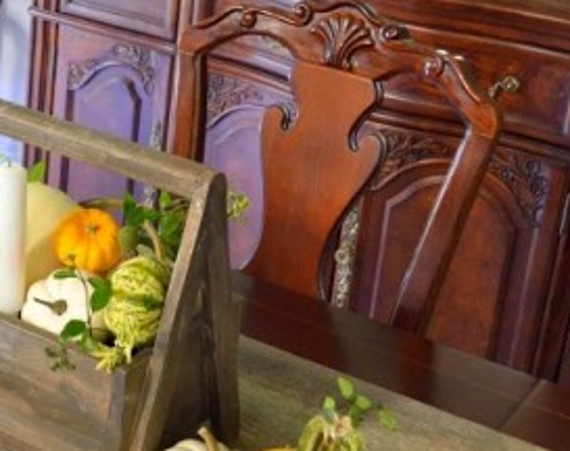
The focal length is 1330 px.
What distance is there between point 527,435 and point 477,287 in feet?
3.69

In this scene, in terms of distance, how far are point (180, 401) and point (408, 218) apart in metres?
1.41

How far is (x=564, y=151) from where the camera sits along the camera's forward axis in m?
2.26

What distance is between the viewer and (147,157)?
1035 mm

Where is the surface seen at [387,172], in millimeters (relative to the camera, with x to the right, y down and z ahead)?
(181, -95, 2401)

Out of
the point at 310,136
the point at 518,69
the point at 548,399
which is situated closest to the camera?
the point at 548,399

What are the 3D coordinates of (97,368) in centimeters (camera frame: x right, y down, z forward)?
(-14, 11, 101)

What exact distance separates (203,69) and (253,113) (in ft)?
2.50

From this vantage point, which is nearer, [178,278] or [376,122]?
[178,278]

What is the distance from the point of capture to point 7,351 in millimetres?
1046

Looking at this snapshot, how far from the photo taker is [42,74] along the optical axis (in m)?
2.72

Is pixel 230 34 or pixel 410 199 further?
pixel 410 199

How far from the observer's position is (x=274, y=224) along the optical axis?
5.48 feet

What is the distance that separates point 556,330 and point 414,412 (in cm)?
119

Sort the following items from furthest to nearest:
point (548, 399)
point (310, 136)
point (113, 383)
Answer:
1. point (310, 136)
2. point (548, 399)
3. point (113, 383)

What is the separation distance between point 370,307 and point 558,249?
0.37m

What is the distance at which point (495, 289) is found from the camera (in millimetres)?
2405

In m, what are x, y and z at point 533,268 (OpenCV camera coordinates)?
(0.43, 0.07, 2.36)

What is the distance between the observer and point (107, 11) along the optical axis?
259cm

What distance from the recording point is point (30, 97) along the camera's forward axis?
9.00 feet

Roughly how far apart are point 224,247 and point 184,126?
73cm

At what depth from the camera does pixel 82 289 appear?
40.6 inches

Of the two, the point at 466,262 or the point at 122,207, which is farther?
the point at 466,262
